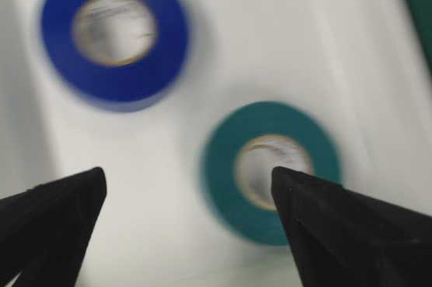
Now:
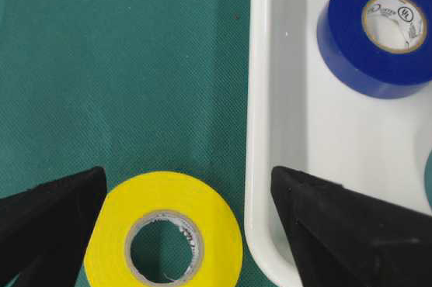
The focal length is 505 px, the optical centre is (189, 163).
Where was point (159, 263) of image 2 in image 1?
out of view
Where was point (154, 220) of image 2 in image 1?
out of view
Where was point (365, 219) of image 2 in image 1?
on the gripper
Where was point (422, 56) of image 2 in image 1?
[158, 58]
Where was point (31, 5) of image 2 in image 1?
out of view
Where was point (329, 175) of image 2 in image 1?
hidden
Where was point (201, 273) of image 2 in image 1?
out of view
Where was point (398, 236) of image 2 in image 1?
on the gripper
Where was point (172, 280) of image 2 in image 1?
out of view
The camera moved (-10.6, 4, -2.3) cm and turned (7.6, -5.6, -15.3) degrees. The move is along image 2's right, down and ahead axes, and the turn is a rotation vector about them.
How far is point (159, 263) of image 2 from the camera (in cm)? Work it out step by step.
In image 1: out of view, so can't triangulate
Depth by eye ≈ 24.9 cm
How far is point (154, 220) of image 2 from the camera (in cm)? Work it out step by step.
In image 1: out of view, so can't triangulate
Depth by eye ≈ 24.9 cm
